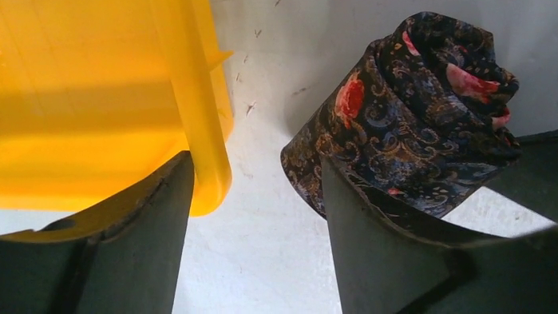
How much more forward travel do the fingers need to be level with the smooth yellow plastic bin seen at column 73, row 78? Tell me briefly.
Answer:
Estimated 0.078 m.
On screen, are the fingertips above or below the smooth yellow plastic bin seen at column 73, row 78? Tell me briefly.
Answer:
In the frame, the fingertips are below the smooth yellow plastic bin seen at column 73, row 78.
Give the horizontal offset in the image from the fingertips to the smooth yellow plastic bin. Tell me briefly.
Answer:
Probably 0.117 m to the left.
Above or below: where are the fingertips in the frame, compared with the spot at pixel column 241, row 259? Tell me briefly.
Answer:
The fingertips appear above the spot at pixel column 241, row 259 in the frame.
